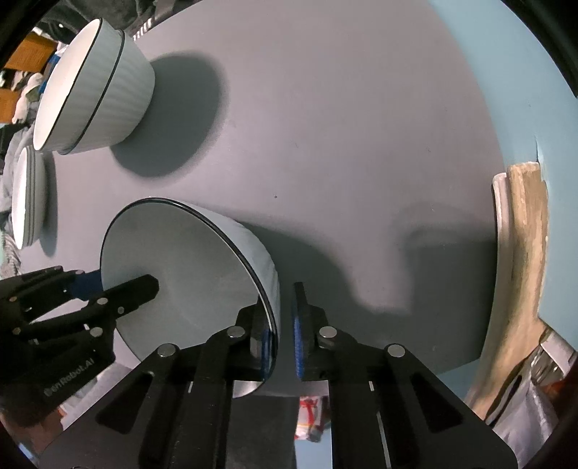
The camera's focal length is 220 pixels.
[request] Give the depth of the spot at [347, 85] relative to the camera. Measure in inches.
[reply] 4.8 in
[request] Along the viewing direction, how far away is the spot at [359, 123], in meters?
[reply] 0.124 m
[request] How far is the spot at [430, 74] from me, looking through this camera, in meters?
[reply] 0.105 m
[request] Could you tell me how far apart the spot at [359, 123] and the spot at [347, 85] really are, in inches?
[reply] 1.2 in
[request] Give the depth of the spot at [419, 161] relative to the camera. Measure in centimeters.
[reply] 12.0 cm
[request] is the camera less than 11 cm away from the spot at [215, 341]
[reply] yep
